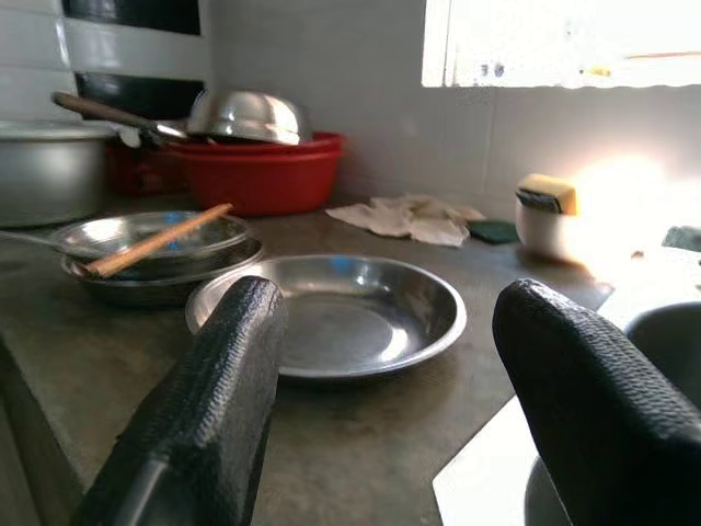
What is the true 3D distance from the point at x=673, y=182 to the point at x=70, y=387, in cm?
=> 59.6cm
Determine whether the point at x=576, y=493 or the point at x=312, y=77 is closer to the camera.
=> the point at x=576, y=493
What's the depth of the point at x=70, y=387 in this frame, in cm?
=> 25.9cm
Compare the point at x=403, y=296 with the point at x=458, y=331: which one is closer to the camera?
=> the point at x=458, y=331
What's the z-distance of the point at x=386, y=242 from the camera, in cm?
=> 56.0cm
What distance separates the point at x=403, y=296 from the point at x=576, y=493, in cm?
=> 29.3cm
